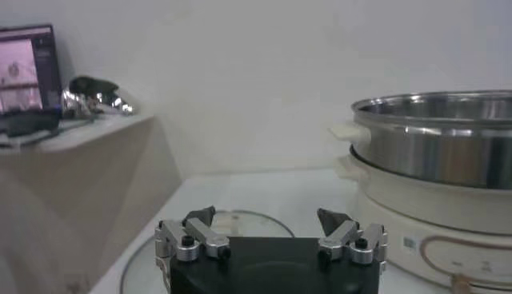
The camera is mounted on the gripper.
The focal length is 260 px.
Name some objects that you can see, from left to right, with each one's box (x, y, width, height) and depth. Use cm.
- laptop: [0, 25, 62, 112]; 78.7 cm
- white electric cooker: [336, 155, 176, 138]; 30.9 cm
- shiny silver metal object: [350, 90, 162, 99]; 28.2 cm

